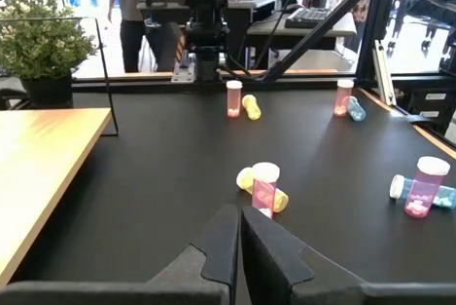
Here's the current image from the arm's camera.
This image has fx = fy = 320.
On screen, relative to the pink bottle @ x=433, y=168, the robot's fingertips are lower.
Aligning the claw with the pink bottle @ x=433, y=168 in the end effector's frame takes 8.4 inches right and 2.0 inches down.
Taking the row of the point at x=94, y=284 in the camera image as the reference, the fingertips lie above it.
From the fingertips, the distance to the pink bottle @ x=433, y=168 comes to 11.6 inches.
